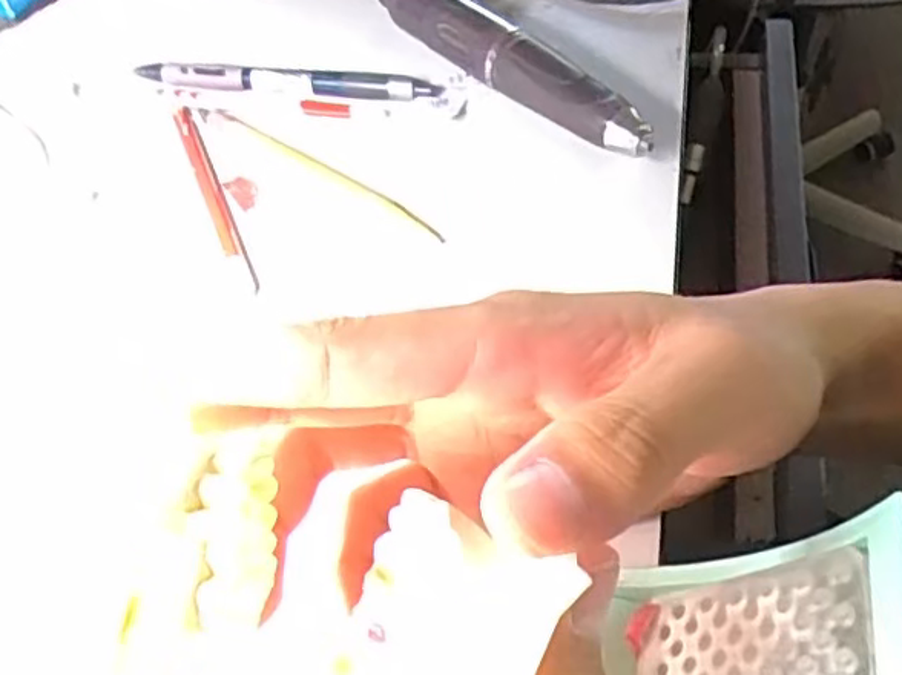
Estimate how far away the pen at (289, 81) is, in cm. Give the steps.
Opposite edges: (136, 74), (444, 91)
Actual size parallel to the image plane ≈ 13.8 cm
Size in pixels = √((444 − 136)² + (91 − 74)²) = 308 px
Focal length ≈ 870 px
Depth = focal length × actual size ÷ size in pixels = 870 × 13.8 ÷ 308 = 39.0 cm
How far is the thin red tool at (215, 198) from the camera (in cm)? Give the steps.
Opposite edges: (182, 105), (255, 290)
Actual size parallel to the image plane ≈ 8.0 cm
Size in pixels = √((255 − 182)² + (290 − 105)²) = 199 px
Depth = focal length × actual size ÷ size in pixels = 870 × 8.0 ÷ 199 = 35.0 cm
